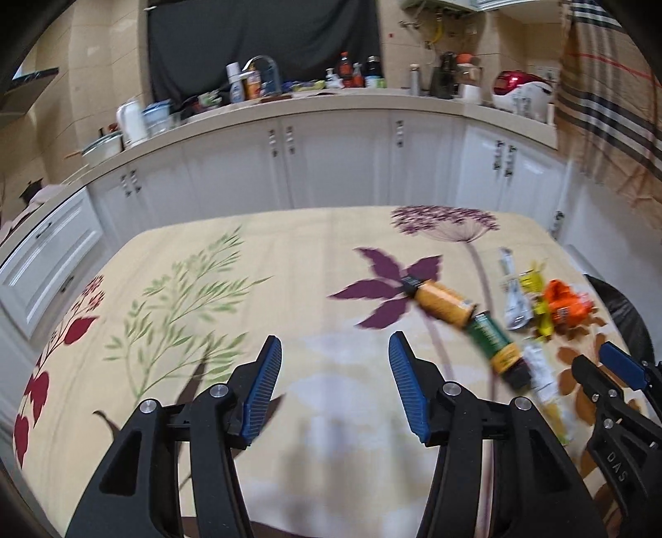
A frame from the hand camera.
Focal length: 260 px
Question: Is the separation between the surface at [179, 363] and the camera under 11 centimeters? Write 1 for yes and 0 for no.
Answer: 0

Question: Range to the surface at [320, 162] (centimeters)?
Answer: 96.6 centimeters from the camera.

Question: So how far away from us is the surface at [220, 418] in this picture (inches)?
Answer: I'd say 2.5 inches.

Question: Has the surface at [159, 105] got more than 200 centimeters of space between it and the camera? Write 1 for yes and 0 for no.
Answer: 0

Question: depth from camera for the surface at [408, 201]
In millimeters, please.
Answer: It's roughly 1124 millimeters from the lens.

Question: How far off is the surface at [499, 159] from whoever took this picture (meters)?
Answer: It's 0.698 meters away.

